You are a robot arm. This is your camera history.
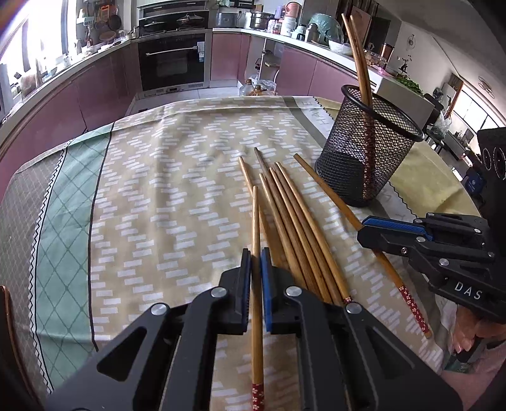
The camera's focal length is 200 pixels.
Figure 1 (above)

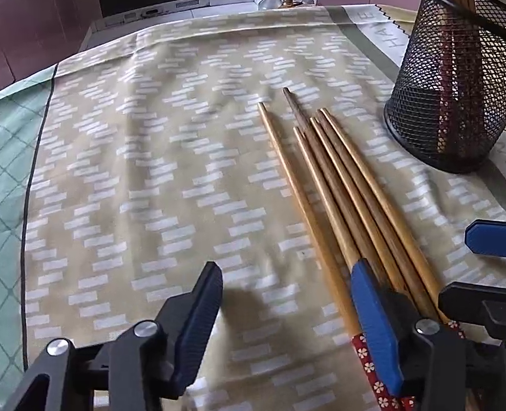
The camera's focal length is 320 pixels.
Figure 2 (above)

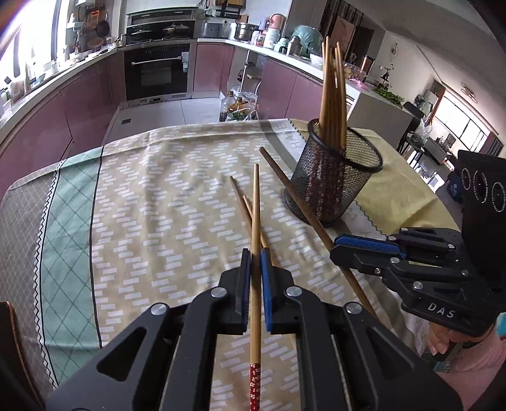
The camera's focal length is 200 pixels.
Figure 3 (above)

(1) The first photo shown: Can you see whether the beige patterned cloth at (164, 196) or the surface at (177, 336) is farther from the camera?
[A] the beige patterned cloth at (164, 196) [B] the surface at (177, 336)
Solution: [A] the beige patterned cloth at (164, 196)
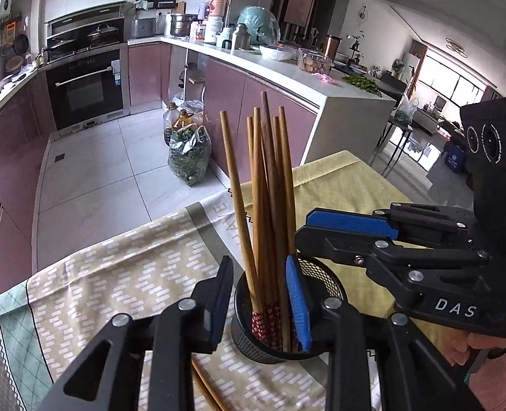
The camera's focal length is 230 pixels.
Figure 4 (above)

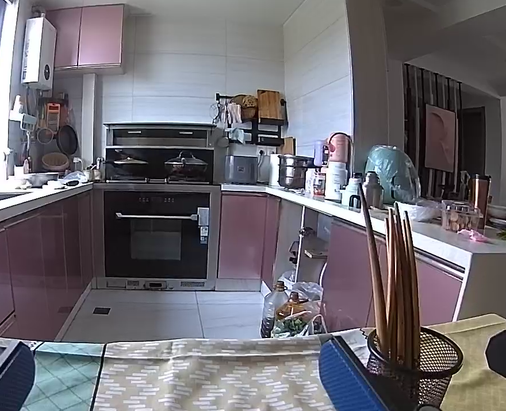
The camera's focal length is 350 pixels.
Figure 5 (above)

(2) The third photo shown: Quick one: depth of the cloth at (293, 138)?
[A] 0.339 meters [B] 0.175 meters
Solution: [A] 0.339 meters
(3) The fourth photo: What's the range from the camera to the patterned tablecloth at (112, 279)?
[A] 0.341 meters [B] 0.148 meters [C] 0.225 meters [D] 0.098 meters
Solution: [C] 0.225 meters
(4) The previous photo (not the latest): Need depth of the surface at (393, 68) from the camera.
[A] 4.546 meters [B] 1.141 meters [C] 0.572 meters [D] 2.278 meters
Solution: [A] 4.546 meters
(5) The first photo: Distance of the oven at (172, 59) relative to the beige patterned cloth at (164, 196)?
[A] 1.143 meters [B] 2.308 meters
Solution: [B] 2.308 meters
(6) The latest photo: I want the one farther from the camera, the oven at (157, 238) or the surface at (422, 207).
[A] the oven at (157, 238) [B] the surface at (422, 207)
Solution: [A] the oven at (157, 238)
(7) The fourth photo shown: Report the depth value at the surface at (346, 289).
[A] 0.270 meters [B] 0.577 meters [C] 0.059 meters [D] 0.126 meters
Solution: [A] 0.270 meters
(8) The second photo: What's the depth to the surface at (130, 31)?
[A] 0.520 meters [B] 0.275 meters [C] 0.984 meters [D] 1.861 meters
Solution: [D] 1.861 meters
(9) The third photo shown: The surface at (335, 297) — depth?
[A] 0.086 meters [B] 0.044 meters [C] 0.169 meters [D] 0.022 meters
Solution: [C] 0.169 meters
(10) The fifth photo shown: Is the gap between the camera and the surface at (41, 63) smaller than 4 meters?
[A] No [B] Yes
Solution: [B] Yes
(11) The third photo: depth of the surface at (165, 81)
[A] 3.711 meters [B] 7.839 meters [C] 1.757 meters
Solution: [C] 1.757 meters
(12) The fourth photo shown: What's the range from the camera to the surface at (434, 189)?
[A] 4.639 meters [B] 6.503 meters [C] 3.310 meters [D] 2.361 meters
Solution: [D] 2.361 meters
